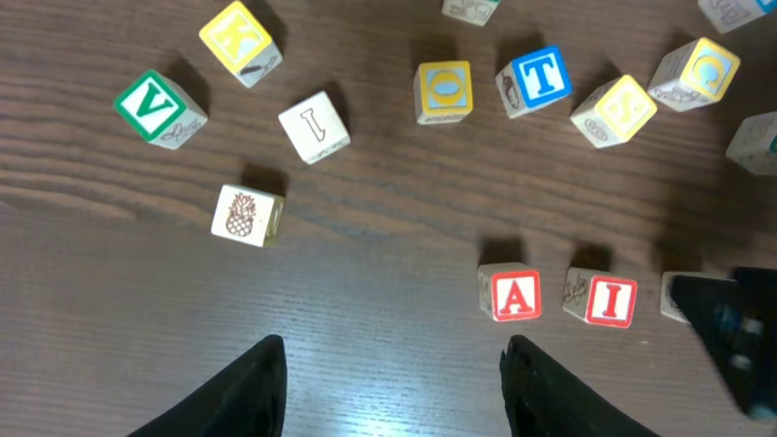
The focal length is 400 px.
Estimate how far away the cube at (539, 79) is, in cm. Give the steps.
Real span ≈ 3.9 cm
Opposite edges: (501, 94), (565, 69)
Span in the image = √((565 − 501)² + (94 − 69)²) = 69 px
Depth = focal length × real span / span in the image = 400 × 3.9 / 69 = 22.6 cm
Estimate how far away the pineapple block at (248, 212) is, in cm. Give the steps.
Real span ≈ 3.0 cm
Opposite edges: (240, 242), (254, 190)
Span in the image = √((254 − 240)² + (242 − 190)²) = 54 px
Depth = focal length × real span / span in the image = 400 × 3.0 / 54 = 22.2 cm
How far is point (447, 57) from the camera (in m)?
0.26
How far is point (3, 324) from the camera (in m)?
0.25
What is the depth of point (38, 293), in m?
0.25
